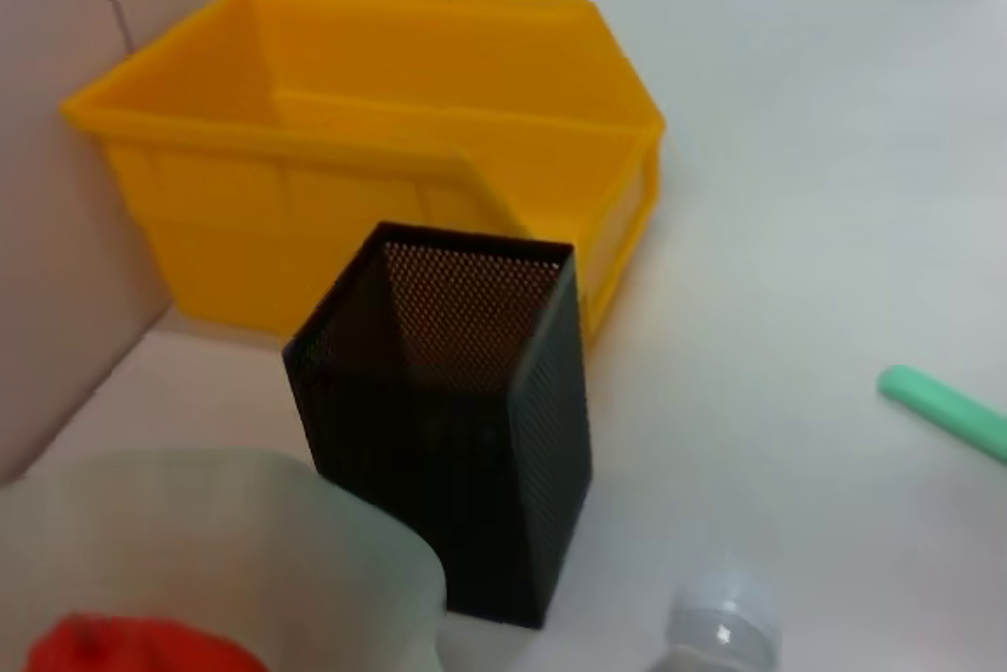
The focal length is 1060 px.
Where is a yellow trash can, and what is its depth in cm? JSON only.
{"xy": [304, 114], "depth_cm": 55.7}
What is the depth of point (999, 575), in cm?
36.2
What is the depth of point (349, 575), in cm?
33.0
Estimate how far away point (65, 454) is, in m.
0.448
